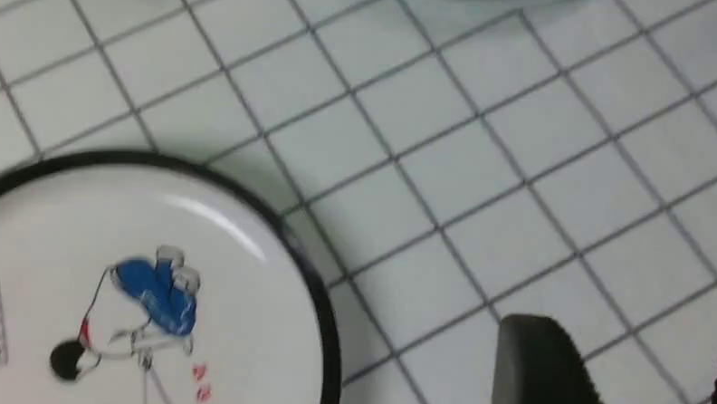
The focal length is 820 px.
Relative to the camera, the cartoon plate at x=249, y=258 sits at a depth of 35 cm.
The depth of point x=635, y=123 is 40 cm.
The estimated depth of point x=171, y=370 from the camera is 34 cm.
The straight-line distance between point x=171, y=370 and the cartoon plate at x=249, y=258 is 6 cm.
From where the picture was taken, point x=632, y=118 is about 40 cm away.
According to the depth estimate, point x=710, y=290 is 38 cm from the camera.
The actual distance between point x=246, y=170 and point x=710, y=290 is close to 22 cm.
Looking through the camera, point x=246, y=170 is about 38 cm away.
